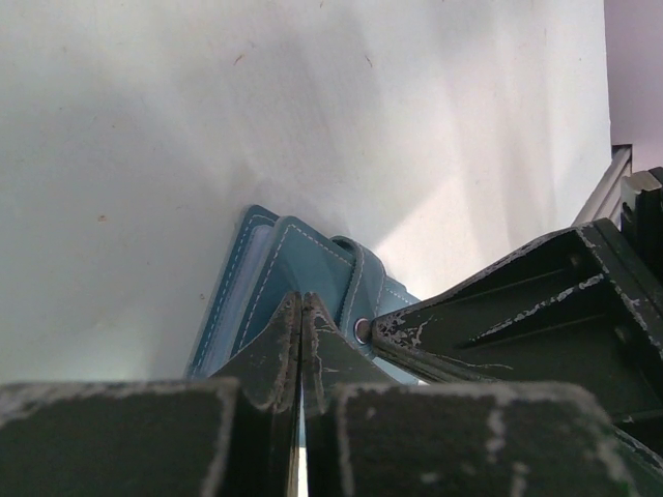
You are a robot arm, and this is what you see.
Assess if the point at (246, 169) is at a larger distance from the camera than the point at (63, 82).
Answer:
Yes
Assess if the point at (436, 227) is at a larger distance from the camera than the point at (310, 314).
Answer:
Yes
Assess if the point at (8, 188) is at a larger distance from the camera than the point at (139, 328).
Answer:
No
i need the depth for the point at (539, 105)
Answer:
34.8 cm
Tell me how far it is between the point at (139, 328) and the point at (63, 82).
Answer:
7.1 cm
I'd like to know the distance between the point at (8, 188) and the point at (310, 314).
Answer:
8.1 cm
